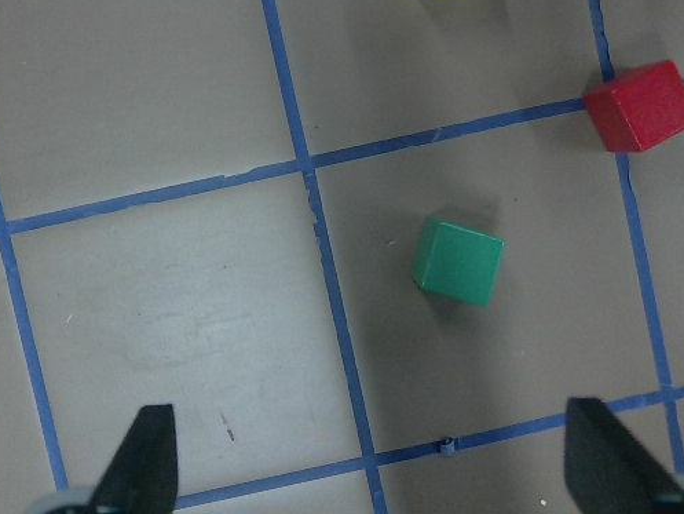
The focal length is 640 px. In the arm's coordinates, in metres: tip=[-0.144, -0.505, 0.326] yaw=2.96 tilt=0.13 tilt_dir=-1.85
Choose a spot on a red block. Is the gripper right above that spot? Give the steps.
Red block: at (640, 108)
Spot straight below the gripper: (330, 268)
Error right in the picture ≈ 0.215 m
Error up in the picture ≈ 0.113 m
Picture right, in the arm's axes = (cos(yaw), sin(yaw)) = (cos(2.96), sin(2.96)) = (-0.984, 0.181)
Picture up, in the arm's axes = (-sin(yaw), cos(yaw)) = (-0.181, -0.984)
Move = error right × picture right + error up × picture up = 0.215 × (-0.984, 0.181) + 0.113 × (-0.181, -0.984) = (-0.232, -0.072) m
Goal = tip + move = (-0.144, -0.505) + (-0.232, -0.072) = (-0.376, -0.577) m
Length of the move = √((-0.232)² + (-0.072)²) = 0.243 m
Lined up (within 0.02 m)? 0.243 ≥ 0.02, so no
